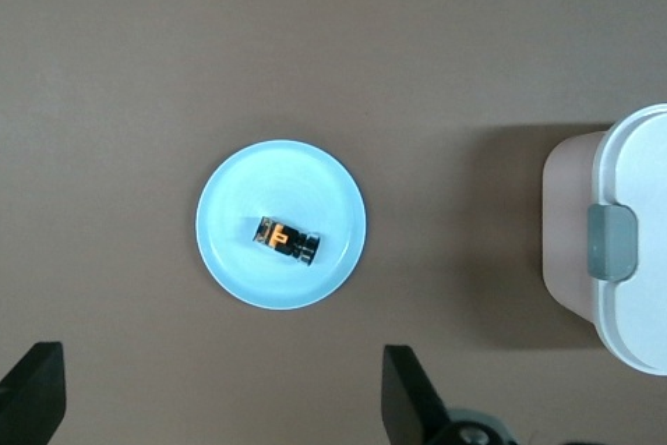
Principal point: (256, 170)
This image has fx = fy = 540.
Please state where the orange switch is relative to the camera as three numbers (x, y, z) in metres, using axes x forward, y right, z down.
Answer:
(0.569, 0.033, 0.071)
